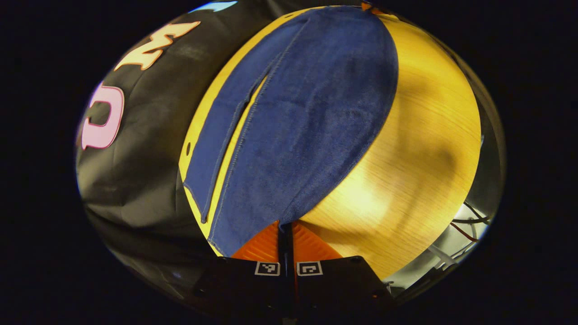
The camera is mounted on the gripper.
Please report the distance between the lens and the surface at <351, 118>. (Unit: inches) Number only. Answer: 4.4
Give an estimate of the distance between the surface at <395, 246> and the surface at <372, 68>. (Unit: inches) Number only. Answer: 7.4
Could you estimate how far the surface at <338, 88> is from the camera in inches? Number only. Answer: 4.8
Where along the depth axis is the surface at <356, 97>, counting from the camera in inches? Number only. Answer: 4.3
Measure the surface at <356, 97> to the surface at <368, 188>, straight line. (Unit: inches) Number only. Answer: 3.6
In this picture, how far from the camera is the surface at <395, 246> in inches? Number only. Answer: 3.0
